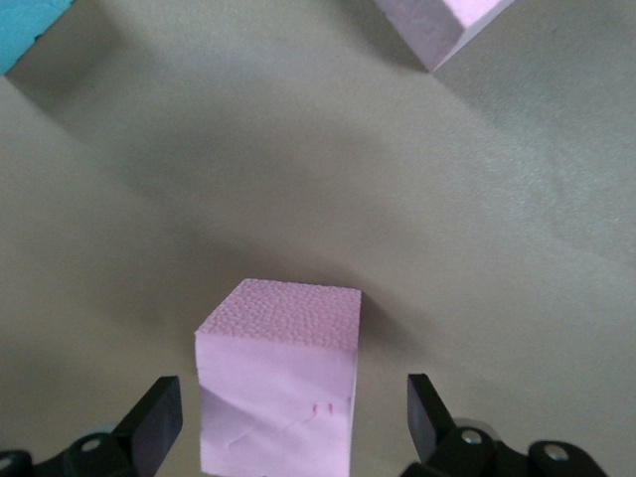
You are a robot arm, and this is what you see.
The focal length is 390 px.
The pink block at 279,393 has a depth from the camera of 14 cm.
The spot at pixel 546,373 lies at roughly 18 cm from the camera.
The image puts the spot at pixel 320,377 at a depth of 13 cm.
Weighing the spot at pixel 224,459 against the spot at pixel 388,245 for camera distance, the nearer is the spot at pixel 224,459.
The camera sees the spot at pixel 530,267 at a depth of 17 cm.
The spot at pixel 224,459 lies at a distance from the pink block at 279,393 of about 4 cm.
